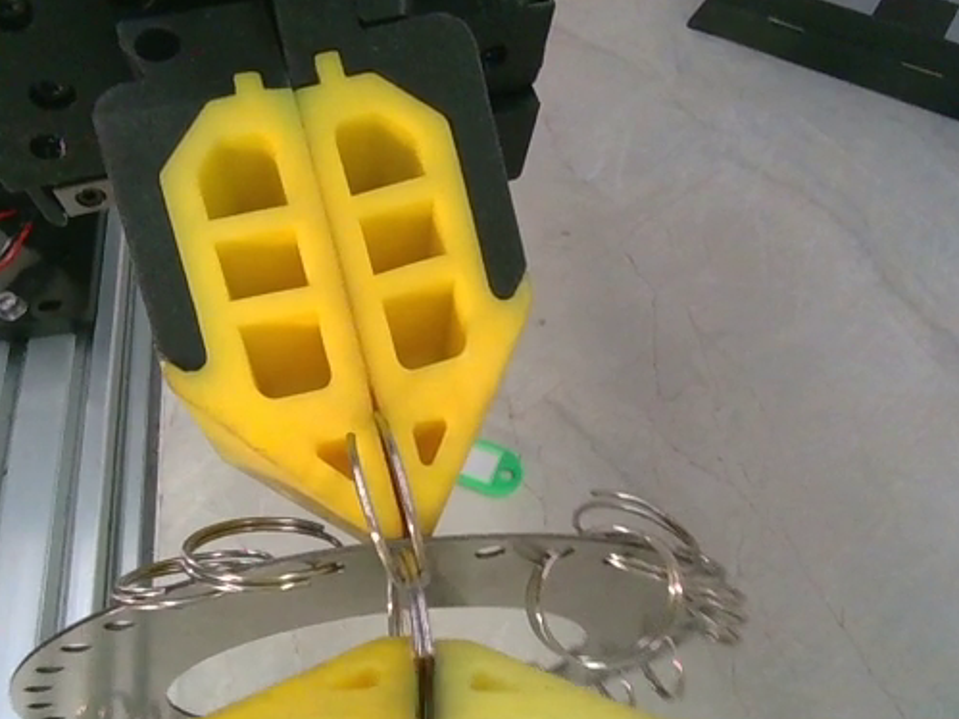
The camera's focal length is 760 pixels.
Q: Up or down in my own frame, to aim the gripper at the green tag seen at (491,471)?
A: Down.
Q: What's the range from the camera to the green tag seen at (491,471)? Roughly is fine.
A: 31 cm.
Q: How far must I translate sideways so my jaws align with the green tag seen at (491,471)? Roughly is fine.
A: 3 cm right.
